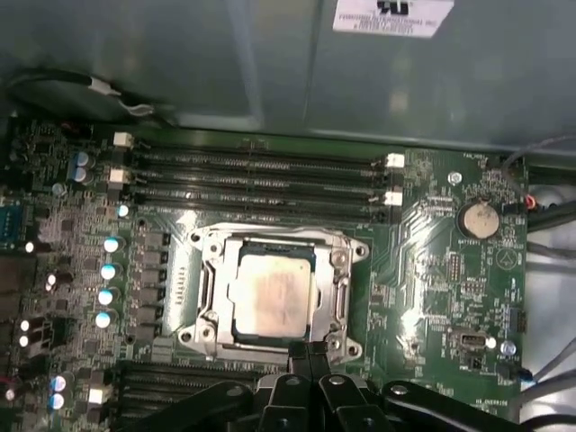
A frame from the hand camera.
- viewer distance to the cpu cover at pixel x=209, y=292: 0.196 m
- the motherboard at pixel x=441, y=271 camera distance: 0.203 m
- the surface at x=265, y=165 distance from viewpoint: 0.205 m
- straight-line distance the surface at x=541, y=262 to the cpu cover at pixel x=209, y=292: 0.202 m
- farthest of the surface at x=40, y=98 and the surface at x=94, y=190: The surface at x=94, y=190
